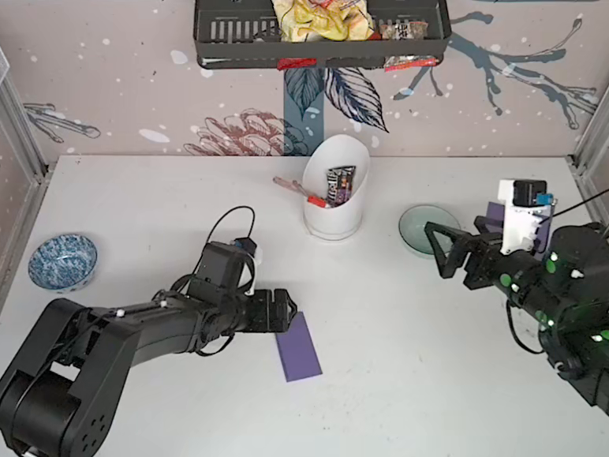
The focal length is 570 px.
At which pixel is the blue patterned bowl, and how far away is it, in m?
(65, 263), 1.066 m
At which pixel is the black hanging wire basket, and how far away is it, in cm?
(235, 24), 96.1 cm
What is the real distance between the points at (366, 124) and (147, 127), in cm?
47.0
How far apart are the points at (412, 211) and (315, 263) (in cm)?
20.6
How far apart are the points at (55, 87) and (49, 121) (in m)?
0.10
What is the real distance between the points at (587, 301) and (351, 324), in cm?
44.5
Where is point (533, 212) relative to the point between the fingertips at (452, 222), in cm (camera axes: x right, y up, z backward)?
6.3, 1.4, 11.4
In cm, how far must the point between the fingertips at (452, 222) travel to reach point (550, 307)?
18.9
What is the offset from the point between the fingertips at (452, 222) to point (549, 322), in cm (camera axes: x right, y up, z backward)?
6.7, -11.0, 14.6
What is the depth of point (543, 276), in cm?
63.6
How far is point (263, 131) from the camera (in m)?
1.24
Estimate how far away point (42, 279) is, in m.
1.02
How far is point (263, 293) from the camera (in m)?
0.88
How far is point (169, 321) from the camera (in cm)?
64.4
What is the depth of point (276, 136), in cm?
124.6
